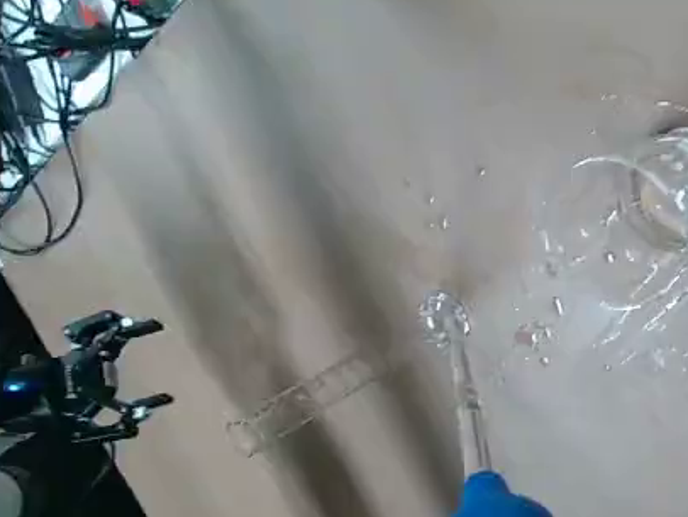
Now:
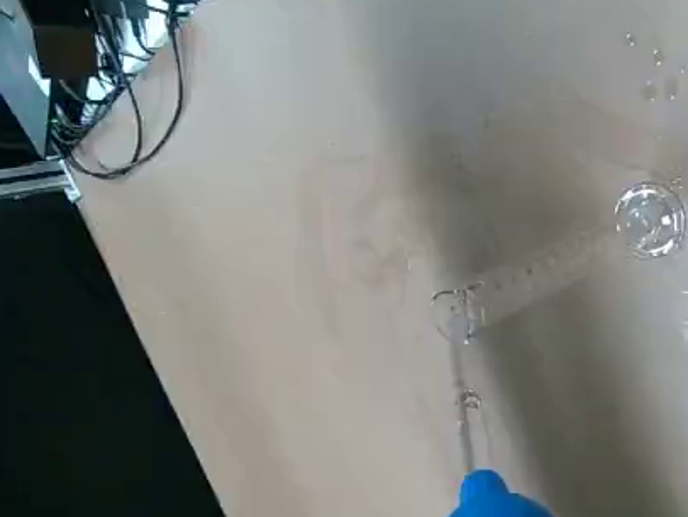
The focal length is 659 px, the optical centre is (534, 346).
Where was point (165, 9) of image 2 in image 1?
[56, 118]
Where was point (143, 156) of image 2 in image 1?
[54, 237]
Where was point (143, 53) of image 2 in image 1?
[43, 150]
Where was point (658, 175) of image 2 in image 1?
[444, 286]
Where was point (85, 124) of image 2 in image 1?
[1, 206]
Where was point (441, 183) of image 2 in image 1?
[294, 280]
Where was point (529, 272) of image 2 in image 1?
[368, 353]
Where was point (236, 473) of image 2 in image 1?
[168, 512]
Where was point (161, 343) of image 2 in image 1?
hidden
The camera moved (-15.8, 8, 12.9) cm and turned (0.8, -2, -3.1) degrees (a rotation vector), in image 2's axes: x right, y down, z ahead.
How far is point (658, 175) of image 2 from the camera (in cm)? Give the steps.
In image 1: (444, 286)
Lens distortion: small
Without the rotation = (444, 286) rotated by (-0.8, 2, 3.1) degrees = (471, 291)
Shift in x = 471 - 658 = -187 px
Pixels from centre = 471 - 534 = -63 px
Depth = (focal length · move right - pixels from centre · move ahead) / shift = (659 · (-15.8) - (-63) · 12.9) / (-187) = (-10412.2 - (-812.7)) / (-187) = -9599.5 / (-187) = 51.3 cm
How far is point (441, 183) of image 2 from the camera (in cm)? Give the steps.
In image 1: (294, 280)
Lens distortion: small
Without the rotation = (294, 280) rotated by (-0.8, 2, 3.1) degrees = (324, 278)
Shift in x = 324 - 441 = -117 px
Pixels from centre = 324 - 534 = -210 px
Depth = (focal length · move right - pixels from centre · move ahead) / shift = (659 · (-15.8) - (-210) · 12.9) / (-117) = (-10412.2 - (-2709)) / (-117) = -7703.2 / (-117) = 65.8 cm
